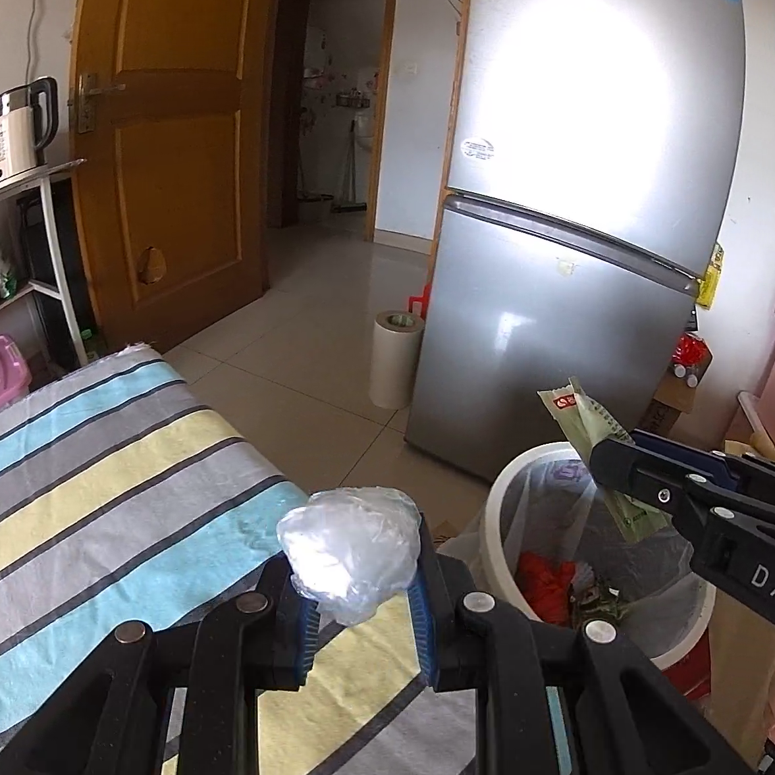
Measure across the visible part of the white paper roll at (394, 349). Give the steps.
True span: about 27.5 cm
Opposite edges: (385, 408), (401, 312)
Apparent span = sqrt((401 - 385)^2 + (408 - 312)^2) = 97 px
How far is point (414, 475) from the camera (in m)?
0.965
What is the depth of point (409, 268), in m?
2.150
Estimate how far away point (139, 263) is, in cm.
105.5
